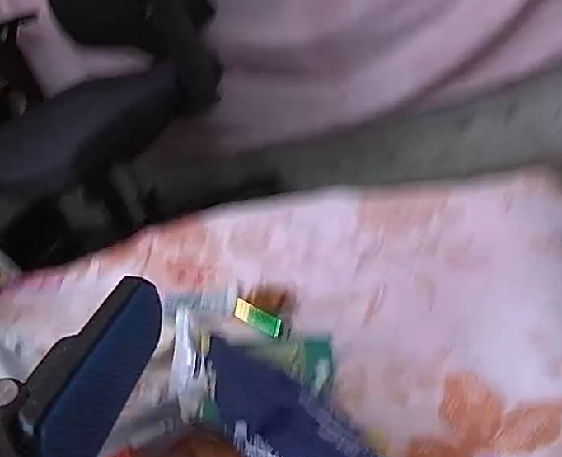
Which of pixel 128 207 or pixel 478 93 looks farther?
pixel 128 207

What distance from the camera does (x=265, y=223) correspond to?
1.254 ft

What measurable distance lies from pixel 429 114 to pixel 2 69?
99.7 centimetres

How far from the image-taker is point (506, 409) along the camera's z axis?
0.189m

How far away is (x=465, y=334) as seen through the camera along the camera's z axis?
0.778 ft

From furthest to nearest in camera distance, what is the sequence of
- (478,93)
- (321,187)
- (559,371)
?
(321,187), (478,93), (559,371)

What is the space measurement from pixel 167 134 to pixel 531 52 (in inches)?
33.92

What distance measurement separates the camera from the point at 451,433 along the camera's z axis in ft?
0.628

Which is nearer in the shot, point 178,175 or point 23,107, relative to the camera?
point 23,107

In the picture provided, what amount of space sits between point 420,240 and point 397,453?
15.4 cm

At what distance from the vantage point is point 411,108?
3.390 feet

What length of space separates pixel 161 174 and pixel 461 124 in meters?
0.798

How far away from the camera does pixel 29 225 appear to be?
4.916 feet

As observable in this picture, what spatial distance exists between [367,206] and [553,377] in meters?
0.192

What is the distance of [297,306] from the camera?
31.0cm

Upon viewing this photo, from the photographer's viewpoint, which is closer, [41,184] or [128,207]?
[41,184]

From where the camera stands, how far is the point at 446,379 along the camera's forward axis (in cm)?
21.9

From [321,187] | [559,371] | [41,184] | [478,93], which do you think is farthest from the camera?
[321,187]

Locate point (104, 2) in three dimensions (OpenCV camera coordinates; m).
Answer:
(-0.394, -0.455, 0.956)

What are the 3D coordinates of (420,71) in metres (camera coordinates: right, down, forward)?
(0.283, -0.320, 0.973)

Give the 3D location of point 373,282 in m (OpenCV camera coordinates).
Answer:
(0.055, 0.033, 0.302)

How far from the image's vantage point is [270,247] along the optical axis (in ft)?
1.176
